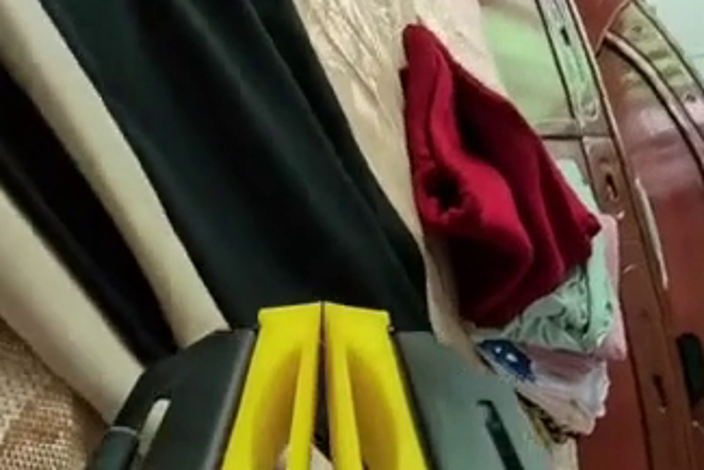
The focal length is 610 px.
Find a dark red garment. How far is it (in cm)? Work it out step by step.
Location: (464, 128)
Edge pixels: (403, 88), (549, 293)
Apparent span = sqrt((549 - 403)^2 + (293 - 88)^2) = 252 px
Actual span ≈ 32.4 cm
Depth = focal length * actual span / apparent span = 610 * 32.4 / 252 = 78.4 cm
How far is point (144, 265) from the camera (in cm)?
18.0
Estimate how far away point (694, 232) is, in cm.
137.8
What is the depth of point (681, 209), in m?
1.41
